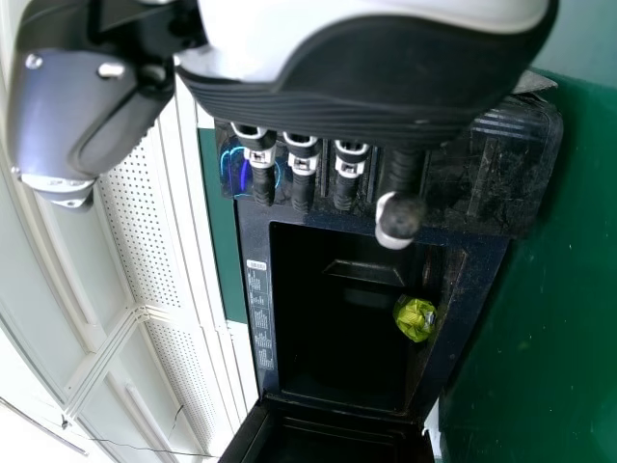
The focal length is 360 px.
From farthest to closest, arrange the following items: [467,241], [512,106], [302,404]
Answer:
1. [302,404]
2. [467,241]
3. [512,106]

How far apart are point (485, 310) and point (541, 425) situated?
0.503 ft

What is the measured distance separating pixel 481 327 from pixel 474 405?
0.301 ft

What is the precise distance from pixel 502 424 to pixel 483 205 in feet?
0.68

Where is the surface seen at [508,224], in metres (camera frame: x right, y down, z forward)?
(0.124, -0.001, 0.241)

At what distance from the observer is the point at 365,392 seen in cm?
48.6

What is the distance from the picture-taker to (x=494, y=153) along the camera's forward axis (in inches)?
8.53

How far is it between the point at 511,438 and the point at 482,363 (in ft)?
0.33

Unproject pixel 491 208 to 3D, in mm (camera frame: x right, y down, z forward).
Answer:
(109, -12, 237)

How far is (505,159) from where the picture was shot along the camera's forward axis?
0.22m

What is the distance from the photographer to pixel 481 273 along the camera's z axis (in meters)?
0.30

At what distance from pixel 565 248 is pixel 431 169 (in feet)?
0.36

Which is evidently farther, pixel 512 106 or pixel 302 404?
pixel 302 404

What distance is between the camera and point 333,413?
0.47m

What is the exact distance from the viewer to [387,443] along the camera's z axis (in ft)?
1.49

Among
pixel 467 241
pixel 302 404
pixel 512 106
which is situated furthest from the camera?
pixel 302 404

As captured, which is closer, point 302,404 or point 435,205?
point 435,205

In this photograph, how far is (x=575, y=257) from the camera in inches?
8.10

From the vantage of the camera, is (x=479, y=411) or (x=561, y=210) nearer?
(x=561, y=210)

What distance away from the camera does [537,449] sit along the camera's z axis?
0.21m

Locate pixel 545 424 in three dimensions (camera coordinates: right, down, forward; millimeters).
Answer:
(152, 144, 210)

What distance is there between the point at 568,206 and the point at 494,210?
0.172 feet

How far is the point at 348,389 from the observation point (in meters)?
0.49
